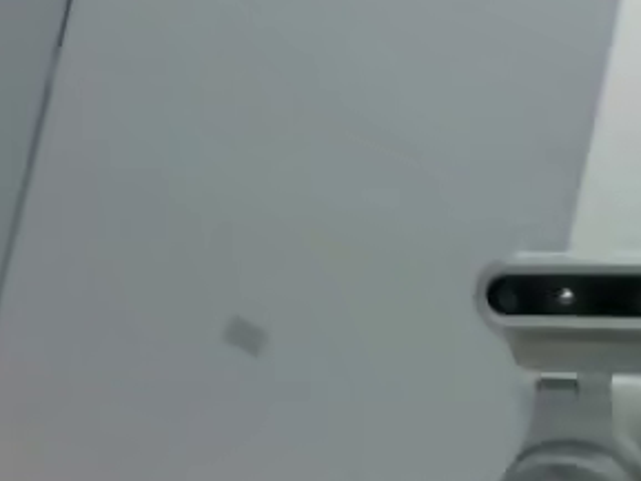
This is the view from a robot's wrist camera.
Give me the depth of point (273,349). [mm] 992
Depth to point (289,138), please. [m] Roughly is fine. 1.01
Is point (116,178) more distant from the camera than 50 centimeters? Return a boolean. True
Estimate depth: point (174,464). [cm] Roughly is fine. 99
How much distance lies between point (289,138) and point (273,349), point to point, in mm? 158
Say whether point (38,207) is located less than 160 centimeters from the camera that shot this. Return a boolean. True
